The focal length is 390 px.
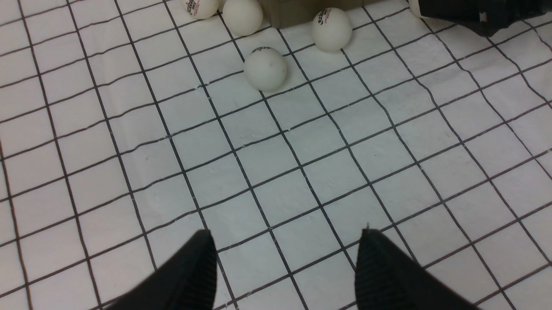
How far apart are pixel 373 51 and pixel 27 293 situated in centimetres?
37.5

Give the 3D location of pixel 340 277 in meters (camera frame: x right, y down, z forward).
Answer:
(0.049, 0.093, 0.308)

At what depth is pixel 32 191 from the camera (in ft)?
1.108

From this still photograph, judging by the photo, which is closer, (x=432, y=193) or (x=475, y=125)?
(x=432, y=193)

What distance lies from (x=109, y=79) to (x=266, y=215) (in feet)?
0.682

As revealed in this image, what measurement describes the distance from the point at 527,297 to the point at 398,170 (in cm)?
13.8

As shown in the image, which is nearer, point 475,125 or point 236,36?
point 475,125

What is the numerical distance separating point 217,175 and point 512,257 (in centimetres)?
25.2

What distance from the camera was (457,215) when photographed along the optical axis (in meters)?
0.329

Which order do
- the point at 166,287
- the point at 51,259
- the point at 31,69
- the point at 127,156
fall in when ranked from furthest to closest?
the point at 31,69 → the point at 127,156 → the point at 51,259 → the point at 166,287

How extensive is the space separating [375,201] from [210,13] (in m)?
0.252

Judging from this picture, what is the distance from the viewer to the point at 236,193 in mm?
336

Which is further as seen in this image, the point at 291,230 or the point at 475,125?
the point at 475,125

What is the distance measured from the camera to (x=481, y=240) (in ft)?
1.052

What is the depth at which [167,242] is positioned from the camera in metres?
0.319

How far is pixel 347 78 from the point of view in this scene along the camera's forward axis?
38.5cm

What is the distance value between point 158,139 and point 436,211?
0.253 metres

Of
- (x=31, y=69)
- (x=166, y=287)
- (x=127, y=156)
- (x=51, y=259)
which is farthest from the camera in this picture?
(x=31, y=69)

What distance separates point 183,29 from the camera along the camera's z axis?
0.409 metres

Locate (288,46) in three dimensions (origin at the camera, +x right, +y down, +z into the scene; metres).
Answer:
(0.011, -0.117, 0.400)

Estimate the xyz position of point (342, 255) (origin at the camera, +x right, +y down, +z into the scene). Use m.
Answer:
(0.052, 0.077, 0.315)

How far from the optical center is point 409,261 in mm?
94

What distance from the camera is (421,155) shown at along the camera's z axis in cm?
35.1
